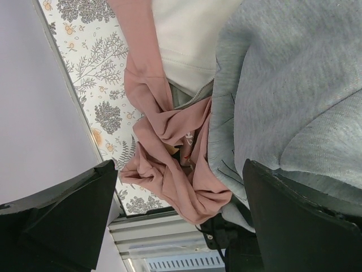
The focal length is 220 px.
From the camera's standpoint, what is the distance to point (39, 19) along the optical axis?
1.399 feet

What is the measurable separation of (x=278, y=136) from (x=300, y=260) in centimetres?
8.7

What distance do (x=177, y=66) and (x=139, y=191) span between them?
25.8 cm

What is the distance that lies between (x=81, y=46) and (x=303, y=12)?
1.206 feet

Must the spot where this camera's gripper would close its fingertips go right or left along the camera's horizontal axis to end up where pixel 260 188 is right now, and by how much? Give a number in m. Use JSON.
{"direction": "right", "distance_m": 0.042}

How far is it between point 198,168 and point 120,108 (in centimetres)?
19.9

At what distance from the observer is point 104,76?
40.1 cm

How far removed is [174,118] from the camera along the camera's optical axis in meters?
0.29

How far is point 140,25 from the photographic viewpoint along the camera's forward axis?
0.976 ft

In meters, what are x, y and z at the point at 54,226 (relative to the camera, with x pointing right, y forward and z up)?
(-0.046, 0.078, -0.031)

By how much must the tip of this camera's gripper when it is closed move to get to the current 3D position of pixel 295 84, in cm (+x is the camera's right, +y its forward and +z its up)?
(7.9, 0.1, 5.5)

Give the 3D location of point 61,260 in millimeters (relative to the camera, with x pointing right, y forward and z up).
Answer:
(-46, 83, -45)

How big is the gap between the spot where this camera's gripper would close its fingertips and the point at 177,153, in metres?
0.21

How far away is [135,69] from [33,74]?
0.790ft

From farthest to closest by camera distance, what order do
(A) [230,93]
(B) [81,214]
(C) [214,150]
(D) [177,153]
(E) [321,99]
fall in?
(D) [177,153] → (C) [214,150] → (A) [230,93] → (E) [321,99] → (B) [81,214]

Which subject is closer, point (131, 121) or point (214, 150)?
point (214, 150)

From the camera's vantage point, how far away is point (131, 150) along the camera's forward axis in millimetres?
426

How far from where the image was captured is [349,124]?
115 mm

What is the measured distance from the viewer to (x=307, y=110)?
0.13 m

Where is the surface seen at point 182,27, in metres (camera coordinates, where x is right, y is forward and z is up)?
(-0.001, 0.304, 0.154)

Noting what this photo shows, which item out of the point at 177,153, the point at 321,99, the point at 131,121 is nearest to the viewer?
the point at 321,99

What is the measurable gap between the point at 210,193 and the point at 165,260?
0.25m

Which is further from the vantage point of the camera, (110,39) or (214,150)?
(110,39)

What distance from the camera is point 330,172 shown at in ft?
0.38

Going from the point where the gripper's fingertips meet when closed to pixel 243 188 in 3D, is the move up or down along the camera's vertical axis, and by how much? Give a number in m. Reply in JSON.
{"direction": "down", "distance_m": 0.044}

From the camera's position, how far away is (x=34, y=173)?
37.8 cm

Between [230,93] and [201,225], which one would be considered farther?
[201,225]
